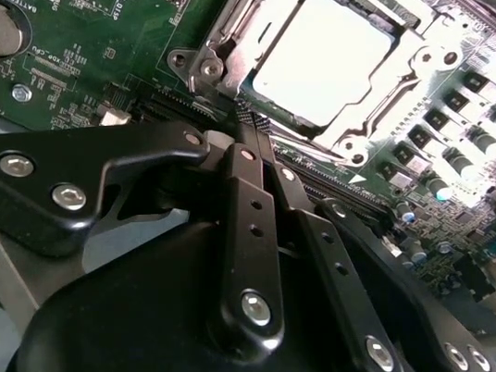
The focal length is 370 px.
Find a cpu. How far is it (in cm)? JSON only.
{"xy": [324, 59], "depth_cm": 14.0}
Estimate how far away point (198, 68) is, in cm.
14.6
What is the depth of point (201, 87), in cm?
15.1
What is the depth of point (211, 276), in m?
0.07
